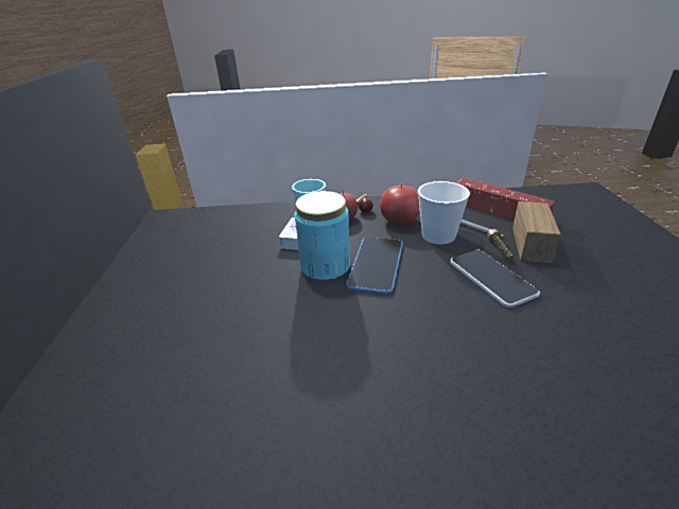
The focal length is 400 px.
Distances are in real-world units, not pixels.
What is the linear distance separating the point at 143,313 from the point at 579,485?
0.606m

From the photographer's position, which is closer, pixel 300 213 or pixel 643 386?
pixel 643 386

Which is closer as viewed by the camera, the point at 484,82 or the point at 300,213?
the point at 300,213

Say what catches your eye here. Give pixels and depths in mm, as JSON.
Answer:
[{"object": "block", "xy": [536, 232], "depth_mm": 666}, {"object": "jar", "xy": [323, 234], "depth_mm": 624}, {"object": "cup", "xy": [440, 213], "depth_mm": 712}, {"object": "phone", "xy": [494, 278], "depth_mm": 651}]

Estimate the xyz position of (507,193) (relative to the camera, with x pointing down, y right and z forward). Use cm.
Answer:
(-12.5, 34.3, 81.8)

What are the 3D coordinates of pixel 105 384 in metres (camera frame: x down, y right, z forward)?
(0.168, -0.302, 0.517)

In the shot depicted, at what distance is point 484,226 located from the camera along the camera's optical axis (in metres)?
0.805

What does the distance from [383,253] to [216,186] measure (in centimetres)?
76.9

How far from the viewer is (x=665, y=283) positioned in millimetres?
634

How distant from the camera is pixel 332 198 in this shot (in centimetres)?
64.7

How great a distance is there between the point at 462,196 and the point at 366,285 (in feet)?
0.865

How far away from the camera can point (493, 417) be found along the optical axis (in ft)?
1.488

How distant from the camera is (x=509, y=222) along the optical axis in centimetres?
81.5

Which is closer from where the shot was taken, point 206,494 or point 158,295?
point 206,494

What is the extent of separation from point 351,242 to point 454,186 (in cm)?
22.2

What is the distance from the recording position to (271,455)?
0.428 m

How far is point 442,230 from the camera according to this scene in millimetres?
736

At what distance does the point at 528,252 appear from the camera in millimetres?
688
